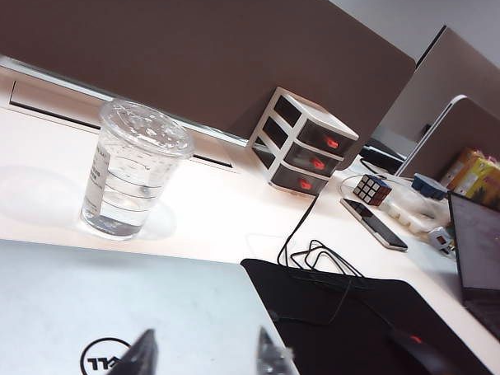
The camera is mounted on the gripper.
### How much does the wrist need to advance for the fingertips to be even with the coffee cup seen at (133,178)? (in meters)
0.239 meters

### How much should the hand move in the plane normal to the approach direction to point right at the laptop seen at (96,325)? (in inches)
left by 3.8 inches, down by 5.3 inches

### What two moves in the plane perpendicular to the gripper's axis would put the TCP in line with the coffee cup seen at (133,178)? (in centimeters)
left by 9.3 centimeters, down by 7.3 centimeters

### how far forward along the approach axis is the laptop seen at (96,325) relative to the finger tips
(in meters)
0.124 meters

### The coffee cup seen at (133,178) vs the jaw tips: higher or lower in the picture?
higher

